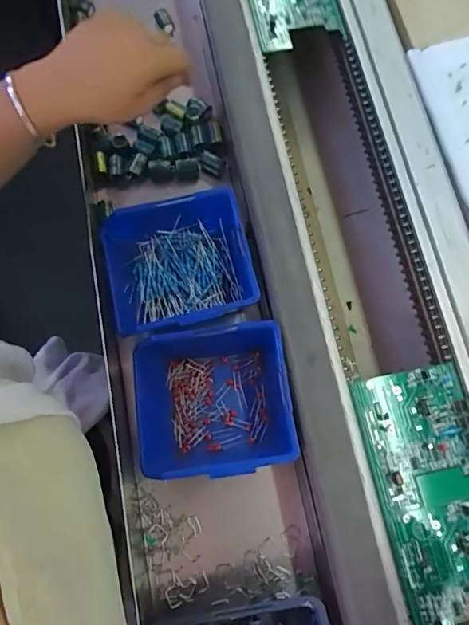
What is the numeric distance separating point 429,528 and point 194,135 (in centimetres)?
44.8

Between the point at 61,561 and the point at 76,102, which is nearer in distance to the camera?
the point at 61,561

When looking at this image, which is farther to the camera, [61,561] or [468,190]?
[468,190]

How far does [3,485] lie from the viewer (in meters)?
0.262

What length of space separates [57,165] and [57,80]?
0.654 m

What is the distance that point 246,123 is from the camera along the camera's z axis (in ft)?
1.600

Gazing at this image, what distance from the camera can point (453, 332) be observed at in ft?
1.357

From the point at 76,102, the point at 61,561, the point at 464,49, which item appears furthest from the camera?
the point at 464,49

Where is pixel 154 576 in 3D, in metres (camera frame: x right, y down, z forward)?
(-0.071, 0.234, 0.406)

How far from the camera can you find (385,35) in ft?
1.593

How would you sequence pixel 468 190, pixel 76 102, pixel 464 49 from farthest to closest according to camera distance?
pixel 464 49, pixel 468 190, pixel 76 102

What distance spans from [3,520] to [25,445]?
4.5 cm

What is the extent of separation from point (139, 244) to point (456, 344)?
31.6 cm

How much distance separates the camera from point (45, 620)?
25.8 centimetres

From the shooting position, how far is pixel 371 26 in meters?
0.485

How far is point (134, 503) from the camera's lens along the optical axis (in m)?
0.422

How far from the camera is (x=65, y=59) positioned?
1.126ft

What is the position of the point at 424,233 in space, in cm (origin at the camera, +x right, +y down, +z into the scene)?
(18.2, -7.6, 43.7)

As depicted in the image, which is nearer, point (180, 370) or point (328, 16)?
point (180, 370)

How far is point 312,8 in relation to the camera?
20.38 inches

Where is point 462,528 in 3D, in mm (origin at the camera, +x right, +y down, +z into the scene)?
(186, 176, 373)

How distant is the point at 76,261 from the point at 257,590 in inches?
52.55
